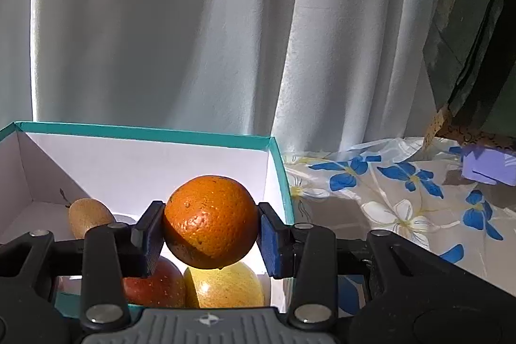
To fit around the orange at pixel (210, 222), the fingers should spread 34 millimeters.
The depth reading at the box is 362 millimeters.
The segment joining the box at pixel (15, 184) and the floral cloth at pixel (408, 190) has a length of 506 millimeters.
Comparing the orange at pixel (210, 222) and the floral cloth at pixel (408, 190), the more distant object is the floral cloth.
